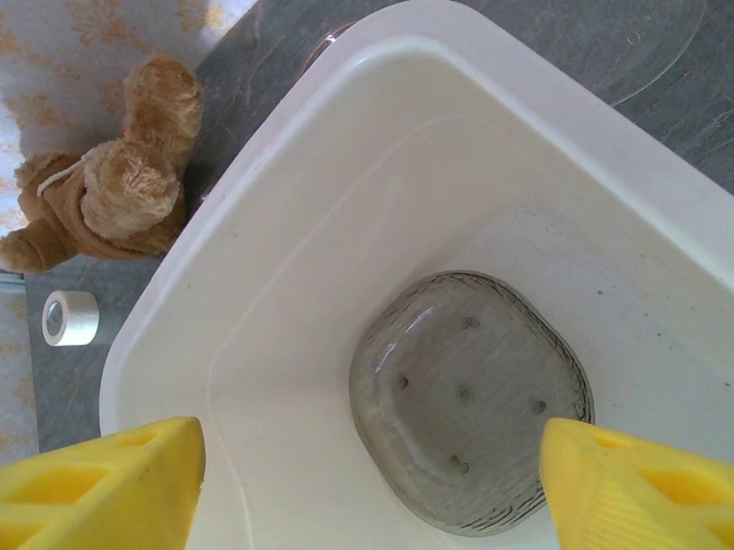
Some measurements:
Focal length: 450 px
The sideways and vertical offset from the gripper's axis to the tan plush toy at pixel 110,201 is 20.1 centimeters to the left and 2.8 centimeters down.
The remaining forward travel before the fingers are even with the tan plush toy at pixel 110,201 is 26.2 centimeters.
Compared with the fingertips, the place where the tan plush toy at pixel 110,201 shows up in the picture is higher.
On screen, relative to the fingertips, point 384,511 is lower.
